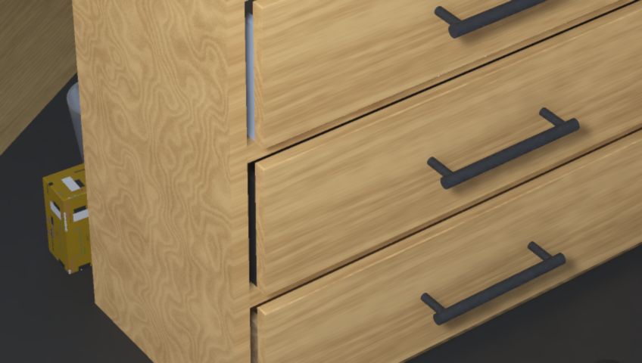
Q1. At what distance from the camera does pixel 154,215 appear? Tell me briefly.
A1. 1.71 m from the camera.

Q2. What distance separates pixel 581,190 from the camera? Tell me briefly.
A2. 1.83 m, roughly.

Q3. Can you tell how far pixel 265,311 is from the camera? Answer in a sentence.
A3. It's 1.66 m away.

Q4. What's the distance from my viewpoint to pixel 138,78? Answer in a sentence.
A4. It's roughly 1.64 m from the lens.

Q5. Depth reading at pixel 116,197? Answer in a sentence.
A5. Its depth is about 1.76 m.

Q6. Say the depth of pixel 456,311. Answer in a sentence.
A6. I'd say 1.75 m.

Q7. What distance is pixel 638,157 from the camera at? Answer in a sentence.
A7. It's about 1.86 m away.

